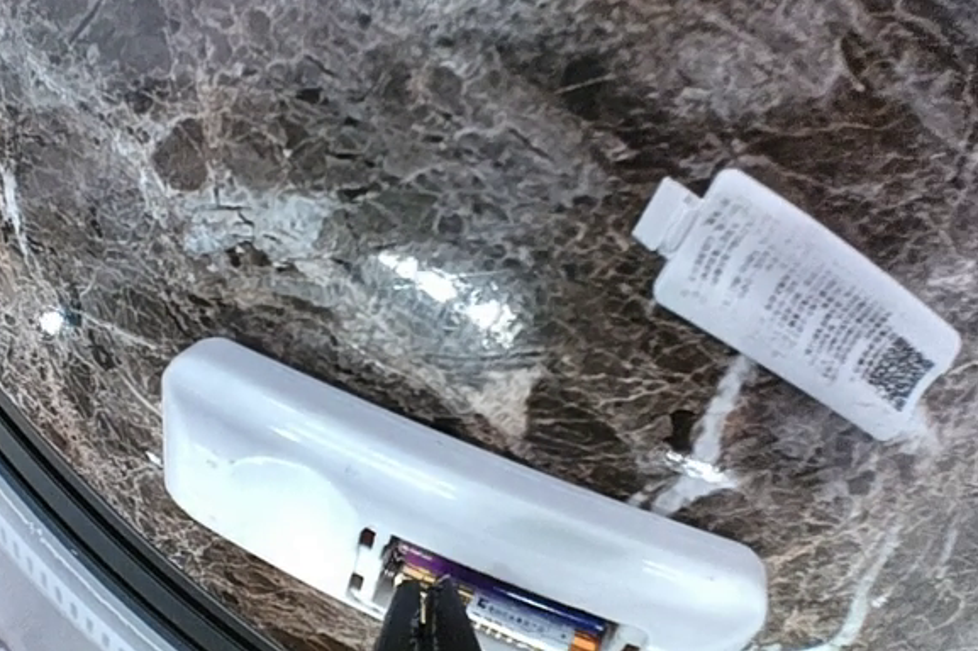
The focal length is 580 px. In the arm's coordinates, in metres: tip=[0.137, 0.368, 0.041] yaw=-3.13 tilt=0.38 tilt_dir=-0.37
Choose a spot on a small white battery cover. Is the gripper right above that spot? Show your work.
Small white battery cover: at (804, 297)
Where the gripper would land: (468, 516)
Offset right in the picture ~ 0.056 m
Offset up in the picture ~ 0.054 m
Picture right, in the arm's axes = (cos(yaw), sin(yaw)) = (cos(-3.13), sin(-3.13)) = (-1.000, -0.012)
Picture up, in the arm's axes = (-sin(yaw), cos(yaw)) = (0.012, -1.000)
Move = offset right * picture right + offset up * picture up = 0.056 * (-1.000, -0.012) + 0.054 * (0.012, -1.000) = (-0.055, -0.055) m
Target = tip + move = (0.137, 0.368) + (-0.055, -0.055) = (0.082, 0.313) m
Length of the move = sqrt((-0.055)**2 + (-0.055)**2) = 0.078 m
Lined up (within 0.02 m)? 0.078 >= 0.02, so no
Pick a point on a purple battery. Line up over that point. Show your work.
Purple battery: at (516, 621)
Where the gripper would land: (468, 516)
Offset right in the picture ~ 0.015 m
Offset up in the picture ~ -0.008 m
Picture right, in the arm's axes = (cos(yaw), sin(yaw)) = (cos(-3.13), sin(-3.13)) = (-1.000, -0.012)
Picture up, in the arm's axes = (-sin(yaw), cos(yaw)) = (0.012, -1.000)
Move = offset right * picture right + offset up * picture up = 0.015 * (-1.000, -0.012) + (-0.008) * (0.012, -1.000) = (-0.015, 0.008) m
Target = tip + move = (0.137, 0.368) + (-0.015, 0.008) = (0.122, 0.376) m
Length of the move = sqrt((-0.015)**2 + 0.008**2) = 0.017 m
Already lined up (within 0.02 m)? 0.017 < 0.02, so yes
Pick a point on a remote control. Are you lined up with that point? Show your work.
Remote control: at (405, 494)
Where the gripper would land: (468, 516)
Offset right in the picture ~ -0.007 m
Offset up in the picture ~ 0.016 m
Picture right, in the arm's axes = (cos(yaw), sin(yaw)) = (cos(-3.13), sin(-3.13)) = (-1.000, -0.012)
Picture up, in the arm's axes = (-sin(yaw), cos(yaw)) = (0.012, -1.000)
Move = offset right * picture right + offset up * picture up = -0.007 * (-1.000, -0.012) + 0.016 * (0.012, -1.000) = (0.007, -0.016) m
Target = tip + move = (0.137, 0.368) + (0.007, -0.016) = (0.144, 0.352) m
Length of the move = sqrt(0.007**2 + (-0.016)**2) = 0.017 m
Lined up (within 0.02 m)? 0.017 < 0.02, so yes
